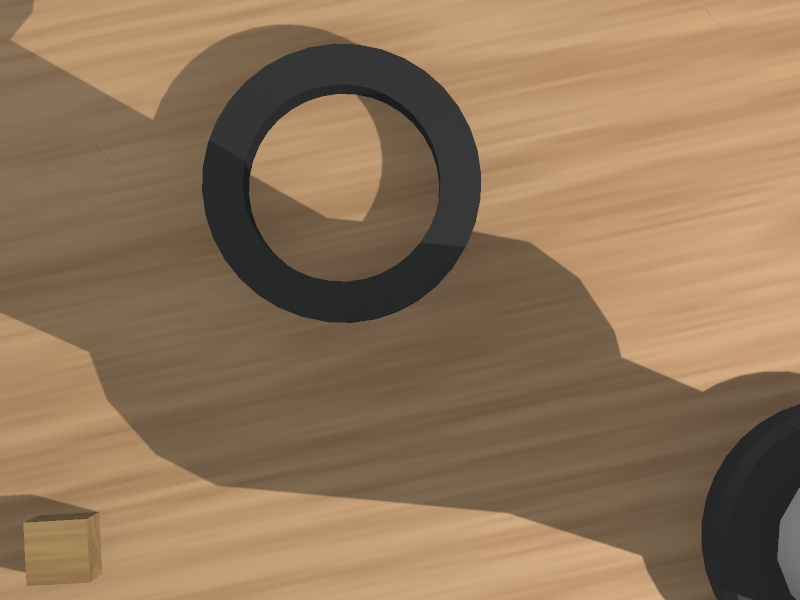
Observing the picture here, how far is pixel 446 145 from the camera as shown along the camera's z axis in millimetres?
601

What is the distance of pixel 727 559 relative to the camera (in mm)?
586

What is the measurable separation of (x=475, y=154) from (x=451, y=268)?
1.76 inches

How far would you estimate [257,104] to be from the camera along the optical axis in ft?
1.97

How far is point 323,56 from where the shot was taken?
602 mm

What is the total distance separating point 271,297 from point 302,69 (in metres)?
0.09

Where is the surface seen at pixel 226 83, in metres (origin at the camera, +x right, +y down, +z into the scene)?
(-0.069, -0.087, 0.626)

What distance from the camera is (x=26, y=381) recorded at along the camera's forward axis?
62.3cm

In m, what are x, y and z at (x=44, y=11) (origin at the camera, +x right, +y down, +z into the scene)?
(-0.143, -0.116, 0.627)

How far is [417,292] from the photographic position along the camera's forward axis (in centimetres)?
60.0

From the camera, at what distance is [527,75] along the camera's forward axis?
626mm

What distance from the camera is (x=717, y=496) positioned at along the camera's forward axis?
0.60m

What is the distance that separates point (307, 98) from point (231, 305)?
88 mm

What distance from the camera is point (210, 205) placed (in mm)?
601

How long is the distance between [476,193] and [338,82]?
2.68 inches

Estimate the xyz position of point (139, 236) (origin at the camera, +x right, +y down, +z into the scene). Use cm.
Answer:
(-10.4, -2.5, 62.5)

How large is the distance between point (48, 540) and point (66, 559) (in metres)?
0.01

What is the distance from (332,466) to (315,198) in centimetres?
10.7
